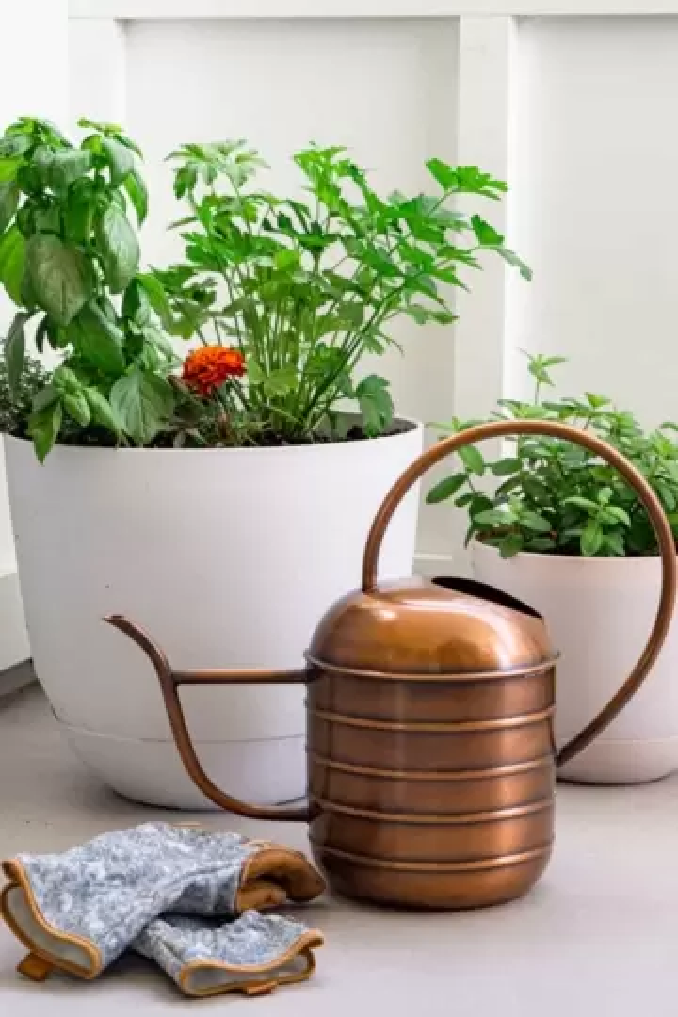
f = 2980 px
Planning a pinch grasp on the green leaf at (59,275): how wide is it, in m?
roughly 0.05 m
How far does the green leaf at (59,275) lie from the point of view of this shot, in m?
roughly 2.25 m
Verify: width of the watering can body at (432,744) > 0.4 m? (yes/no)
no
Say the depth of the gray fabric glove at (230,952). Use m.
roughly 2.02 m
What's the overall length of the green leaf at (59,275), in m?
roughly 0.07 m
